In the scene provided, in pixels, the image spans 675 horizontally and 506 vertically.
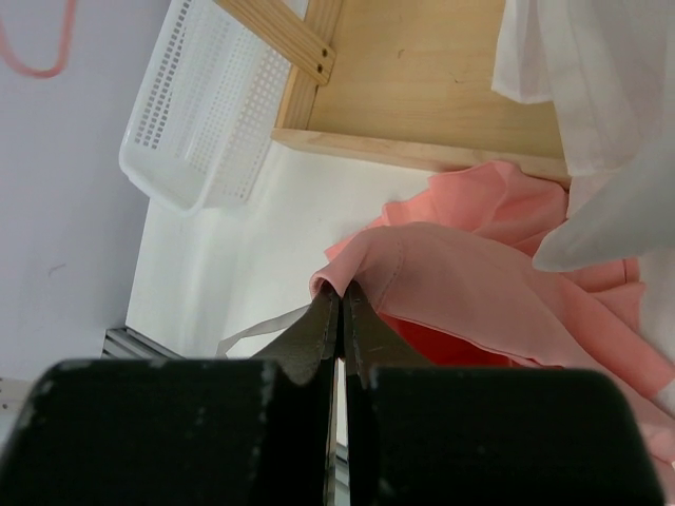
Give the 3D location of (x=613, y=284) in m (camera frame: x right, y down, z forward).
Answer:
(0.240, 0.026, 0.361)

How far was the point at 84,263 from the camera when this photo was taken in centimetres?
79.7

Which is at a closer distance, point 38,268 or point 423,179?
point 423,179

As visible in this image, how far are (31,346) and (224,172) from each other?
1.802 ft

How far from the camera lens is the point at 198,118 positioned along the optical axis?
718 mm

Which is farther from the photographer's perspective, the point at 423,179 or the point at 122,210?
the point at 122,210

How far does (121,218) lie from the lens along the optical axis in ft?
2.730

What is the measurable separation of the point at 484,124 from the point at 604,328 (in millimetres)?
238

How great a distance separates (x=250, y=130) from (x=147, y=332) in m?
0.431

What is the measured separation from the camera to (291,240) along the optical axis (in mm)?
582

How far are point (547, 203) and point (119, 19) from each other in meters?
0.792

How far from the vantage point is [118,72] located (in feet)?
2.484

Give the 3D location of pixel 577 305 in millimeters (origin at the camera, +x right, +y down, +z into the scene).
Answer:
(199, 43, 347)

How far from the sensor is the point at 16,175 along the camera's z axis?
26.66 inches

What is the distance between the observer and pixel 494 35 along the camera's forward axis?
0.456 metres

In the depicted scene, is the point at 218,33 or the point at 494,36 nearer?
the point at 494,36

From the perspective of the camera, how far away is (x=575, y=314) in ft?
1.133

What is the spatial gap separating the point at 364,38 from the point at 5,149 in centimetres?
59.6

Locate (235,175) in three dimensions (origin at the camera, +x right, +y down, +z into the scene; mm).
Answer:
(-148, -110, 571)

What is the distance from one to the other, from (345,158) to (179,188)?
10.76 inches

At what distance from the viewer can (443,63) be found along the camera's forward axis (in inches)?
19.14
